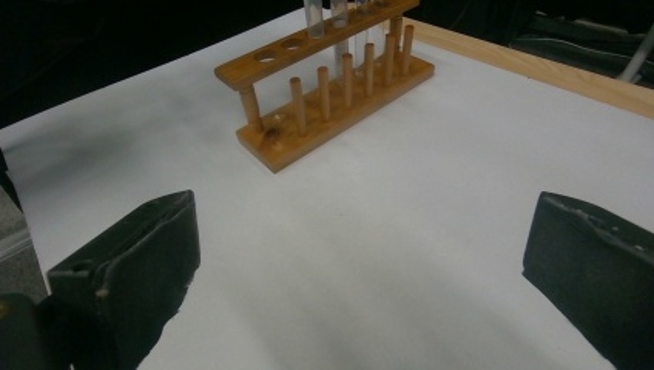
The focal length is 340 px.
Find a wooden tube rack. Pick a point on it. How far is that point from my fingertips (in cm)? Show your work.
Where the fingertips would meet: at (353, 204), depth ≈ 11.2 cm
Wooden tube rack: at (279, 134), depth ≈ 33.2 cm
Forward = object depth - fingertip depth = 33.2 - 11.2 = 22.0 cm
Right of the fingertips ≈ -5.5 cm
Down from the fingertips ≈ -5.6 cm
Distance = √(forward² + right² + down²) = √(22.0² + (-5.5)² + (-5.6)²) = 23.4 cm
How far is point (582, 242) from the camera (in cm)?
7.0
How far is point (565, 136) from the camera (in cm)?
31.9
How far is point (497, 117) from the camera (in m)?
0.347
